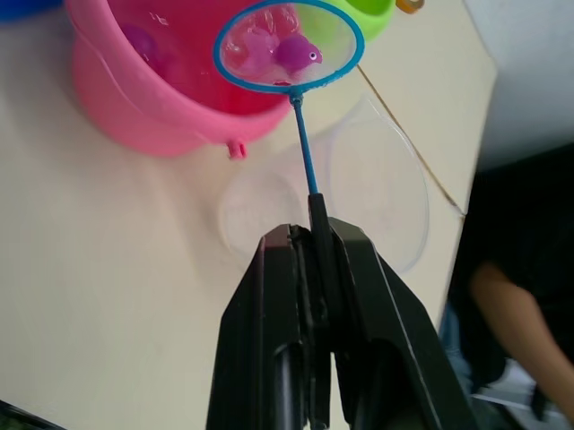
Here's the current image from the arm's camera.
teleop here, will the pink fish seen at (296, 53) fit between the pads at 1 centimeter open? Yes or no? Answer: no
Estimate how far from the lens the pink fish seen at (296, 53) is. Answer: 6.7 inches
